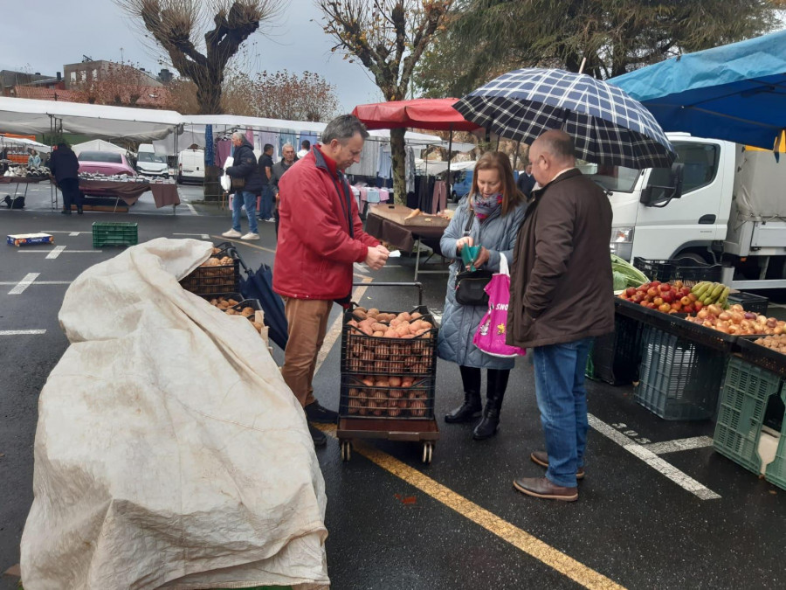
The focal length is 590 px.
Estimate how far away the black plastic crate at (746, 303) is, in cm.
503.1
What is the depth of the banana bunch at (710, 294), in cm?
471.5
